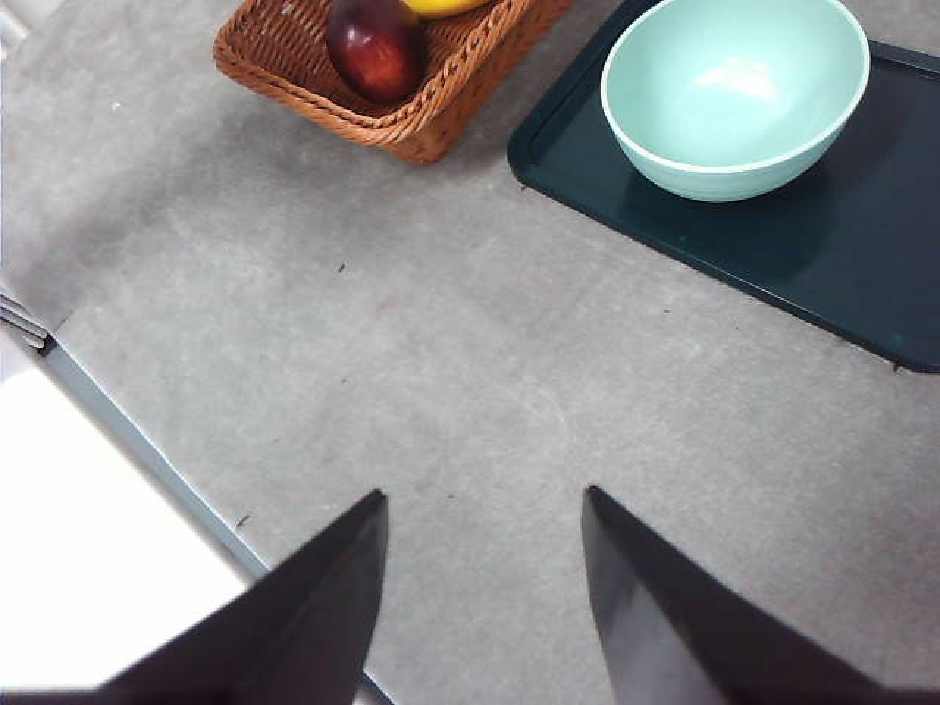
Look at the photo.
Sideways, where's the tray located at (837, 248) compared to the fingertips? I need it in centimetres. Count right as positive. 17.3
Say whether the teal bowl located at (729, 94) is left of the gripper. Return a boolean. False
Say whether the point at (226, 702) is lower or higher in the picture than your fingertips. Lower
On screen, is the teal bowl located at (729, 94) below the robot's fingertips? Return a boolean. False
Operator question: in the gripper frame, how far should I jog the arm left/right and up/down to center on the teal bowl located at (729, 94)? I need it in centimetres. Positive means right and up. 13.8, 7.1
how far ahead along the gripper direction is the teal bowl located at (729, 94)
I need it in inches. 11.5
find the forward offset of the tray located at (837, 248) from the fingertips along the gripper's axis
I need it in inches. 8.5
